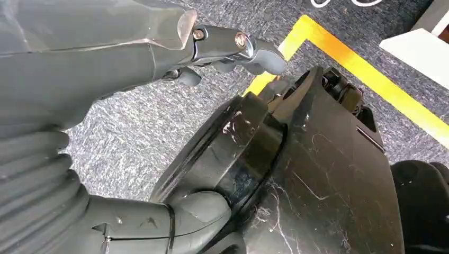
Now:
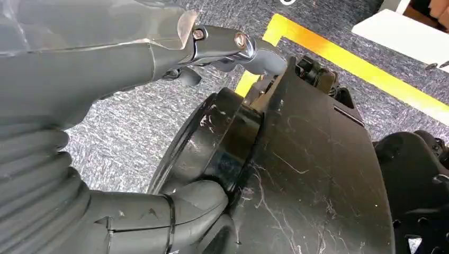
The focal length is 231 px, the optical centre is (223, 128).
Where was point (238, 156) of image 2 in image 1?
[256, 171]
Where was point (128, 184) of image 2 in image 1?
[127, 162]
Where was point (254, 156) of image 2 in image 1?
[274, 174]
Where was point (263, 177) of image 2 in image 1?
[282, 198]
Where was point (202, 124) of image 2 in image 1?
[225, 131]
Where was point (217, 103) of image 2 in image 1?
[243, 111]
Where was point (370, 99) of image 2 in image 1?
[385, 118]
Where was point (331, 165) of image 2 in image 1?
[350, 194]
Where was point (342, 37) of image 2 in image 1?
[368, 50]
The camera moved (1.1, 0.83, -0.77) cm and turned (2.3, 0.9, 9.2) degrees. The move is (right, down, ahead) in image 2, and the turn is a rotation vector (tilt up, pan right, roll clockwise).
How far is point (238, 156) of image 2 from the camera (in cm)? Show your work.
Same point in image 1: (256, 171)
Lens distortion: small
Corrected for the turn = (256, 171) rotated by (-2.3, -0.9, -9.2) degrees = (260, 175)
Disparity in x = 260 - 238 = 22 px
Pixels from centre = 260 - 223 = 37 px
Depth = (focal length * move right - pixels from centre * move ahead) / disparity = (231 * 1.1 - 37 * (-0.77)) / 22 = (254.1 - (-28.49)) / 22 = 282.59 / 22 = 12.8 cm
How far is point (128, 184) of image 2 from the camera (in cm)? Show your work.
Same point in image 1: (127, 162)
Lens distortion: small
Corrected for the turn = (127, 162) rotated by (-2.3, -0.9, -9.2) degrees = (129, 187)
Disparity in y = 187 - 184 = 3 px, too small to triangulate
Estimated depth ≈ 78.2 cm
